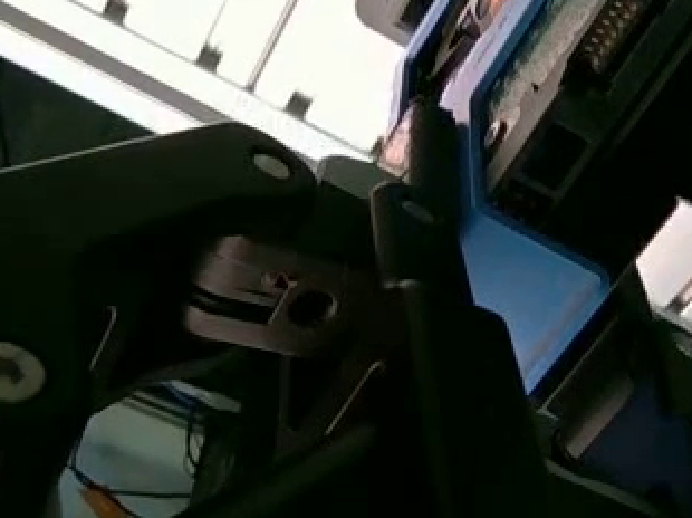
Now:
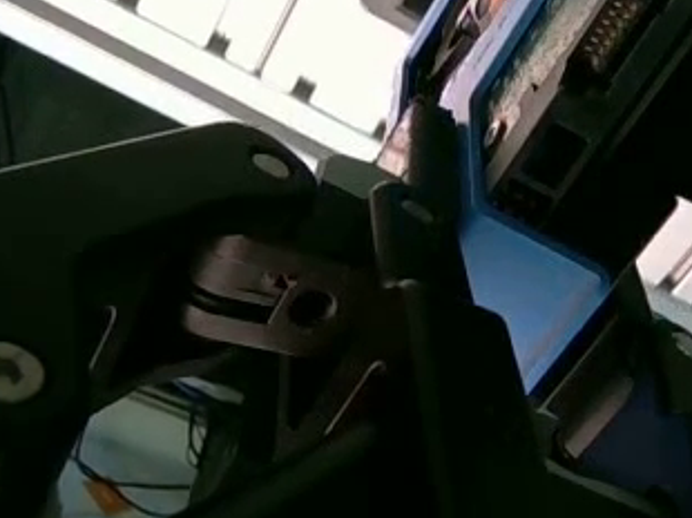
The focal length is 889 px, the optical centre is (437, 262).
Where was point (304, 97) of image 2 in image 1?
[299, 113]
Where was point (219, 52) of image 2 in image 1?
[211, 67]
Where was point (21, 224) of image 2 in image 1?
on the gripper
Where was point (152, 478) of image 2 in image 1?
[150, 487]
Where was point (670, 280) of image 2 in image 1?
[679, 301]
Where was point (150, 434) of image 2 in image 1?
[148, 442]
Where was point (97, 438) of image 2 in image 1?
[94, 445]
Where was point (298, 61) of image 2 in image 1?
[292, 76]
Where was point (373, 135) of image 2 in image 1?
[369, 151]
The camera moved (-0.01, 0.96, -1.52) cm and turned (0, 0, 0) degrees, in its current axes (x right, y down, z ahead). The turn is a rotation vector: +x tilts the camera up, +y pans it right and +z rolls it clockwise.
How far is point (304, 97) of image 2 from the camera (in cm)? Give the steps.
Same point in image 1: (299, 113)
Lens distortion: small
Without the rotation = (299, 113) rotated by (0, 0, 0) degrees = (299, 113)
Shift in y = 113 - 97 = 16 px
Pixels from centre = 113 - 262 = -149 px
Depth = (focal length × move down - pixels from centre × move ahead) / shift = (889 × 0.96 - (-149) × (-1.52)) / 16 = (853.44 - 226.48) / 16 = 626.96 / 16 = 39.2 cm
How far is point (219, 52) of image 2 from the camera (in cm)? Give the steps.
Same point in image 1: (211, 67)
Lens distortion: small
Without the rotation = (211, 67) rotated by (0, 0, 0) degrees = (211, 67)
Shift in y = 67 - 52 = 15 px
Pixels from centre = 67 - 262 = -195 px
Depth = (focal length × move down - pixels from centre × move ahead) / shift = (889 × 0.96 - (-195) × (-1.52)) / 15 = (853.44 - 296.4) / 15 = 557.04 / 15 = 37.1 cm
